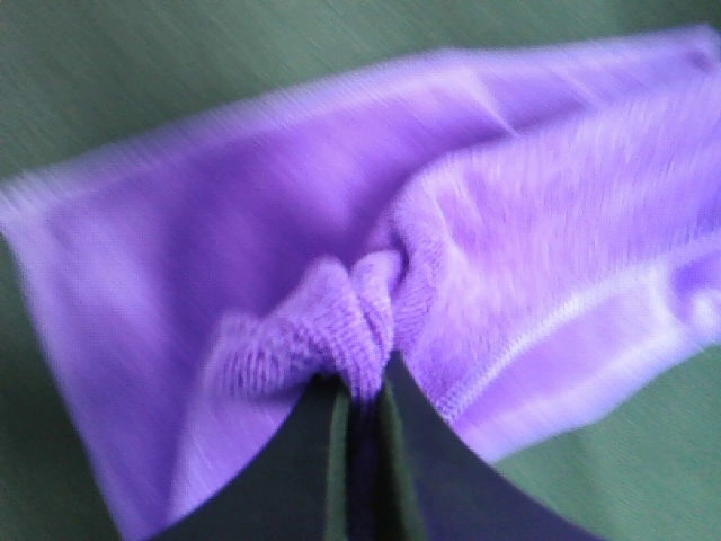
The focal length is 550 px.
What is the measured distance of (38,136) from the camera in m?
0.179

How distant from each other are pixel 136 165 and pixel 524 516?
0.538ft

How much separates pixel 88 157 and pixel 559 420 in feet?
0.629

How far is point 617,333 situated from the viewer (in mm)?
223

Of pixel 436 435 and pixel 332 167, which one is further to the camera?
pixel 332 167

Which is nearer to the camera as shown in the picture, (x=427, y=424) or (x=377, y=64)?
(x=427, y=424)

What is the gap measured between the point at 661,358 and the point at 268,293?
16.3 cm

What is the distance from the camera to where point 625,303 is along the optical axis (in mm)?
226

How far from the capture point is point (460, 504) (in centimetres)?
6.6

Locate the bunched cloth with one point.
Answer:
(361, 317)

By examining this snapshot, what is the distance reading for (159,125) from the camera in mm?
190

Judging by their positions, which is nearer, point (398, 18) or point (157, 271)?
point (157, 271)

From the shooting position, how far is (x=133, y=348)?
0.178 m

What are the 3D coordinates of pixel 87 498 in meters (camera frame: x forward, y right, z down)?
(0.170, -0.082, 0.077)

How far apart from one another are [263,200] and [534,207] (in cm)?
10.1

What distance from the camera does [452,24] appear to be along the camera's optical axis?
0.231m

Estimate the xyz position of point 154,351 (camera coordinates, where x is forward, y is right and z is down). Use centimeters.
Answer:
(17.9, -6.5, 3.4)

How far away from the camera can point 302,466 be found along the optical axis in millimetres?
75
